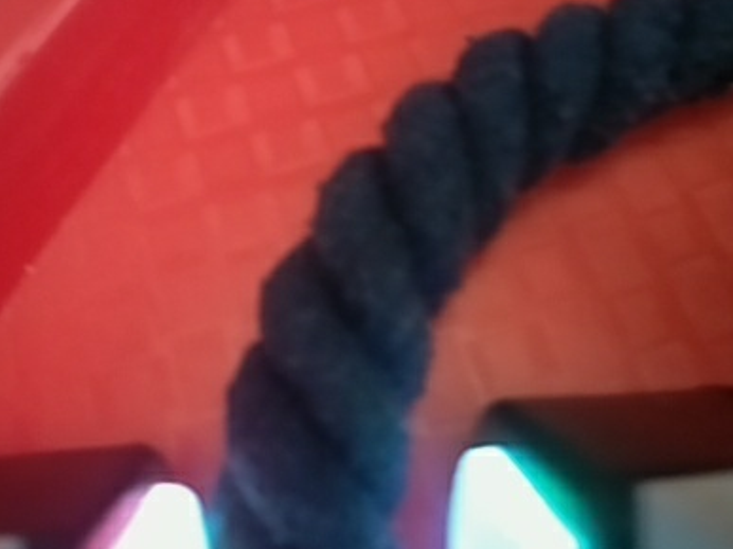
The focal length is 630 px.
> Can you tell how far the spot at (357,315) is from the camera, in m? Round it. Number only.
0.06
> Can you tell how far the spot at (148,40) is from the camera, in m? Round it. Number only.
0.08
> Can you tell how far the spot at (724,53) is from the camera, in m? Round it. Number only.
0.07
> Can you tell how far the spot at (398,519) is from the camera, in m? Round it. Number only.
0.07
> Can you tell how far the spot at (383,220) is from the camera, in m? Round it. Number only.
0.07
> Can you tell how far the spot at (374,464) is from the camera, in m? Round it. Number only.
0.06
